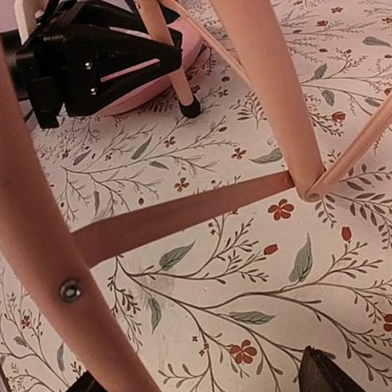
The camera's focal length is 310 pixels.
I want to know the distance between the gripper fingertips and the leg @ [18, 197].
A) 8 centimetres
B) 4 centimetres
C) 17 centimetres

A

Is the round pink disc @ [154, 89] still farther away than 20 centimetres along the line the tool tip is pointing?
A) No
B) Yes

B

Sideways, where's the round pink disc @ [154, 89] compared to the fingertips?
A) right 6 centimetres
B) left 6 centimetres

B

